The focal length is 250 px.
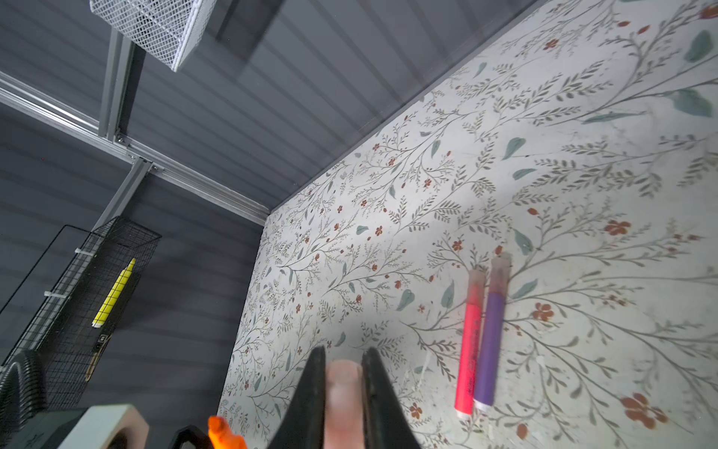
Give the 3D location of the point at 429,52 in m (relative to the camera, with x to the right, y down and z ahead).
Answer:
(0.154, -0.289, 0.464)

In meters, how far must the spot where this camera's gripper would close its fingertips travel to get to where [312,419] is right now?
0.039

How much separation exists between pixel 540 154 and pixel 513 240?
0.099 meters

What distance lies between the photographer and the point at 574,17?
1.035ft

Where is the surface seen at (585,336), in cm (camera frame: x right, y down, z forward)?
(19.4, 8.9, 20.2)

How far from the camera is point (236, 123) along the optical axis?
2.048 ft

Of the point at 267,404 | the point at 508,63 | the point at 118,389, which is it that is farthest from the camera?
the point at 118,389

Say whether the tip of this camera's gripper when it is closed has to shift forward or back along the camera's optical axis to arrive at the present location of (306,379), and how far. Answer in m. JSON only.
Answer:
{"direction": "back", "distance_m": 0.023}

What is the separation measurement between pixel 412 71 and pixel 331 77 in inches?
6.37

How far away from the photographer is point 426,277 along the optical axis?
32.9cm

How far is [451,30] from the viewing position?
0.434 metres

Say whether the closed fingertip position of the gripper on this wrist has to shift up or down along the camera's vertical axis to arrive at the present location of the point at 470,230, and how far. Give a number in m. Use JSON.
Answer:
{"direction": "up", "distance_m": 0.038}

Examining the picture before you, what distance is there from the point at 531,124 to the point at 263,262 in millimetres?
686

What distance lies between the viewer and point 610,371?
18.6 cm

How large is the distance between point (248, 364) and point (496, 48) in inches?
29.50

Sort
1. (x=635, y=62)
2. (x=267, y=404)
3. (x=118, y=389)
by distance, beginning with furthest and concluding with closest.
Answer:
1. (x=118, y=389)
2. (x=267, y=404)
3. (x=635, y=62)

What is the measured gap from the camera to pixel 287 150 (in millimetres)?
683

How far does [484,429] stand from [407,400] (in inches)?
3.24

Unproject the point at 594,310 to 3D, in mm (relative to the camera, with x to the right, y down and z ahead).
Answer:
(203, 70, 204)

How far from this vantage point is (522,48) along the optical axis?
1.165 ft

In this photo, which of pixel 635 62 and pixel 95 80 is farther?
pixel 95 80

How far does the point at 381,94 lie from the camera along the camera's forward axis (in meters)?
0.537

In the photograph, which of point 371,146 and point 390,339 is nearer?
point 390,339

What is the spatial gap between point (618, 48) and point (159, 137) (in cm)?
89.1

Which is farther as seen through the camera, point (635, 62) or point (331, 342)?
point (331, 342)

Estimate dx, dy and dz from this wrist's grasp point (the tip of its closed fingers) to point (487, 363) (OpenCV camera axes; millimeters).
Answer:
(134, 76, 140)

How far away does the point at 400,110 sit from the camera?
53.7 centimetres
